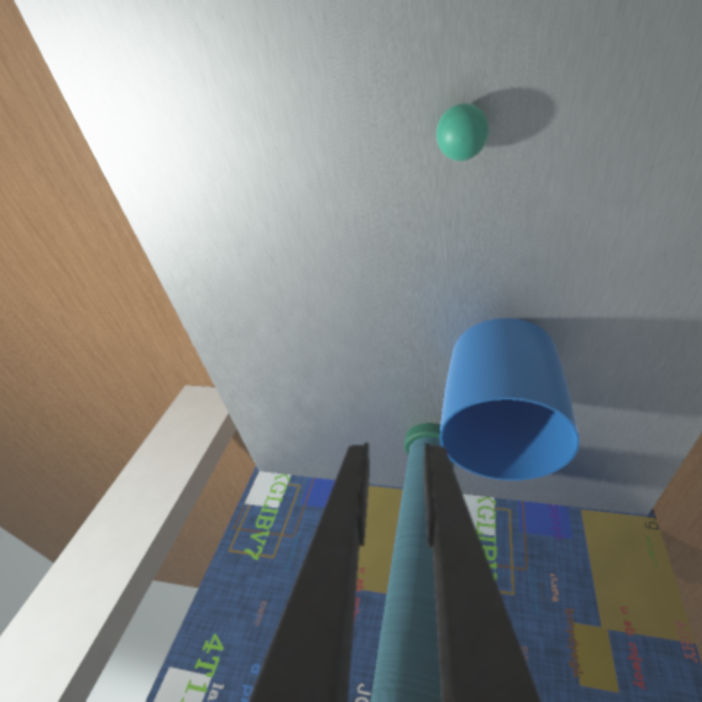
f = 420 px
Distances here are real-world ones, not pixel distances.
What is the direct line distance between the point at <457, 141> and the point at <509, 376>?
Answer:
21.7 cm
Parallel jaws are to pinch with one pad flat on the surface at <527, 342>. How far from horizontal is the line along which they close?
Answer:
4°
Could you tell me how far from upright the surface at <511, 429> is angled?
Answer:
3°
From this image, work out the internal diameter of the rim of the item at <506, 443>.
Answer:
13.4 cm
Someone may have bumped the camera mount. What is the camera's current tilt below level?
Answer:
45°
